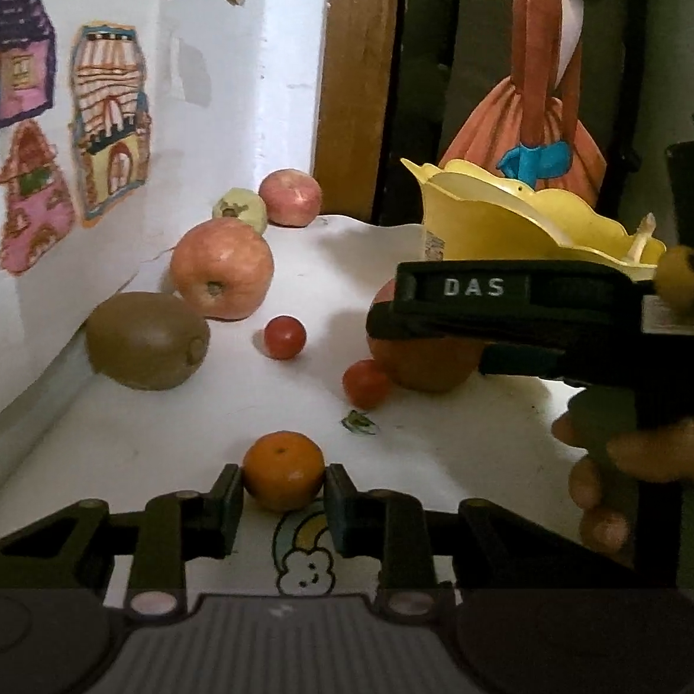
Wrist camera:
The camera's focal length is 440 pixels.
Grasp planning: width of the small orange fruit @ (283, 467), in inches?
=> It measures about 1.1 inches.
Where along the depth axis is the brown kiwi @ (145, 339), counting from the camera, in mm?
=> About 199 millimetres.
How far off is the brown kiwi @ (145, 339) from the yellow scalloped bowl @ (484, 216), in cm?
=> Close to 19.4 centimetres.
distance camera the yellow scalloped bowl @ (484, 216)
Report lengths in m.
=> The camera is 0.220 metres from the yellow scalloped bowl @ (484, 216).
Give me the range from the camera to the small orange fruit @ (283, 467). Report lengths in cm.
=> That's 14.7 centimetres.
